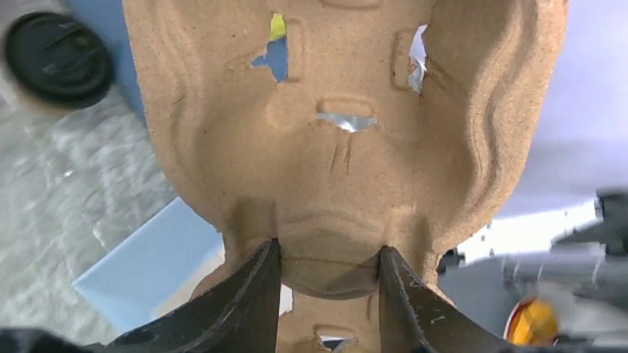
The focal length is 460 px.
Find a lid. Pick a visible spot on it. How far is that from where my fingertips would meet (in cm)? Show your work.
Where the fingertips would meet: pixel (332, 253), depth: about 14.9 cm
Lid: pixel (57, 59), depth: about 40.3 cm
Forward = object depth - fingertip depth = 40.3 - 14.9 = 25.4 cm
Right of the fingertips: about -25.5 cm
Down from the fingertips: about -14.3 cm
Distance = sqrt(forward^2 + right^2 + down^2) = sqrt(25.4^2 + (-25.5)^2 + (-14.3)^2) = 38.7 cm
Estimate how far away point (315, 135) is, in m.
0.158
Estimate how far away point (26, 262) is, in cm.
45.4
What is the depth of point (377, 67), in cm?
15.2
